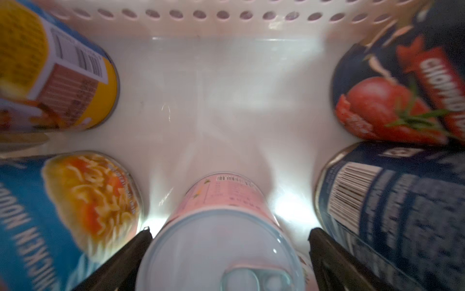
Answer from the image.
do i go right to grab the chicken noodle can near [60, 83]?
no
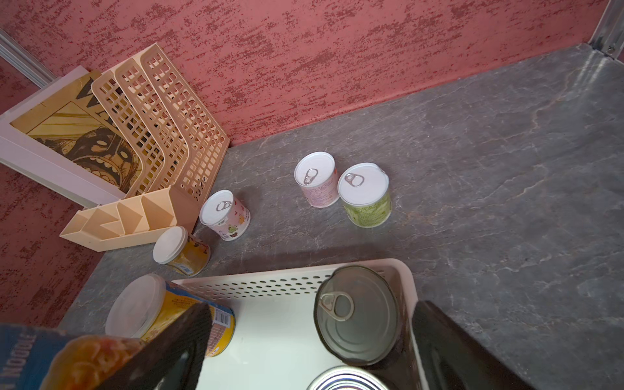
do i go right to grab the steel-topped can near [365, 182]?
yes
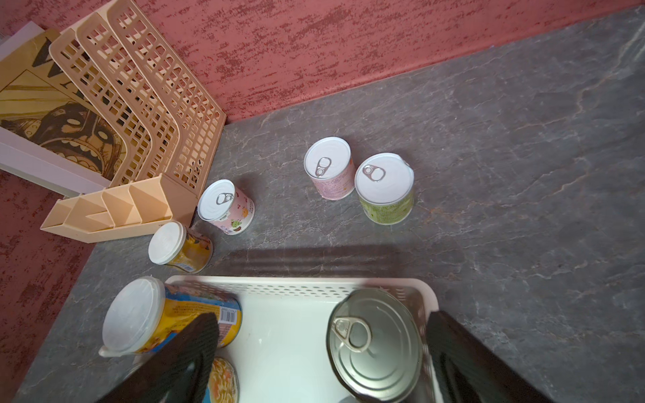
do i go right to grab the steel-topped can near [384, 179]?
yes
